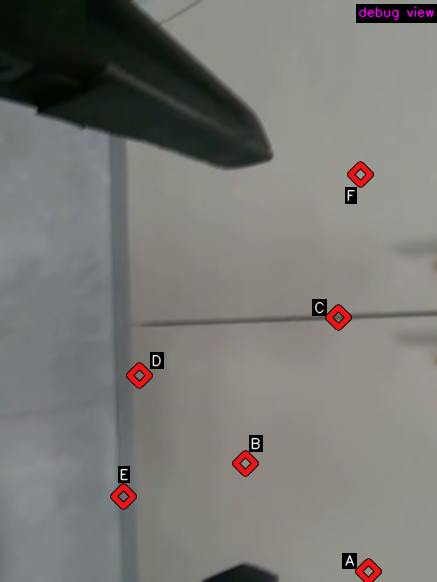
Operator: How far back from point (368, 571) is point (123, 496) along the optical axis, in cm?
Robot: 35.1 cm
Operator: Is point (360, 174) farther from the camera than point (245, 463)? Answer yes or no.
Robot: No
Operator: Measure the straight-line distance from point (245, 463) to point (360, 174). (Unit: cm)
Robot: 34.9 cm
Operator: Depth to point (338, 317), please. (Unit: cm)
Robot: 55.6 cm
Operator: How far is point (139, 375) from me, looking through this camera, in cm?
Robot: 77.6 cm
